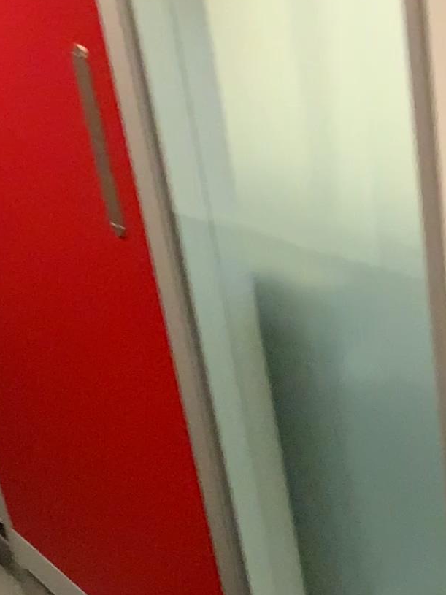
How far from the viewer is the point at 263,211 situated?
139 centimetres

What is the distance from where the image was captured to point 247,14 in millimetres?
1311

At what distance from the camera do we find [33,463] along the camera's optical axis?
85.0 inches

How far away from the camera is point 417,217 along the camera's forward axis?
0.99 meters

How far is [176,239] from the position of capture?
1.40 m

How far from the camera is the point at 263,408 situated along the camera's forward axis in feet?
4.91

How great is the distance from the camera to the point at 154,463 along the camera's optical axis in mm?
1650

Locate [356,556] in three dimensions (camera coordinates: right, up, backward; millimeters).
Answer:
(171, -329, -1455)

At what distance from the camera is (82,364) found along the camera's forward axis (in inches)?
69.3

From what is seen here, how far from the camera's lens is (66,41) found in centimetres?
140
